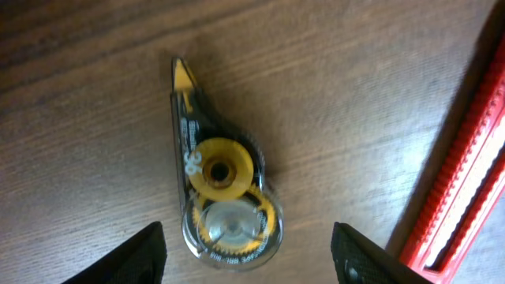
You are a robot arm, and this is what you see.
Input: State whether the red box cutter at <470, 178> appears left or right of the gripper.
Output: right
Input: How far must the jaws travel forward to reach the level of the red box cutter at <470, 178>?
Output: ~0.9 inches
Input: How much do I need to move up or down, in my own frame, to center the gripper on the red box cutter at <470, 178>?
Output: 0.4 inches up
